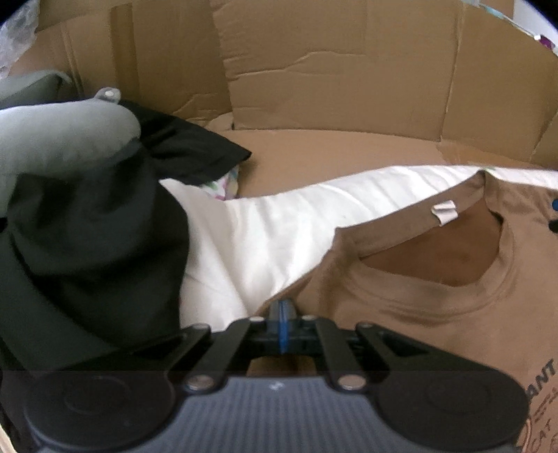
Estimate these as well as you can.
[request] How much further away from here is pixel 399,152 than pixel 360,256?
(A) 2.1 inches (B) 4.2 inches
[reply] (B) 4.2 inches
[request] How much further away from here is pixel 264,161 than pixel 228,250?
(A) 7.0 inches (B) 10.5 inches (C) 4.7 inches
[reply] (C) 4.7 inches
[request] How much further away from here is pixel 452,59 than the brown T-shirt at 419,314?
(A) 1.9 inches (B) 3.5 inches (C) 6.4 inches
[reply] (A) 1.9 inches
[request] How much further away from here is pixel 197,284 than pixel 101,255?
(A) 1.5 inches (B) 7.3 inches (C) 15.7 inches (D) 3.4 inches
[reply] (A) 1.5 inches
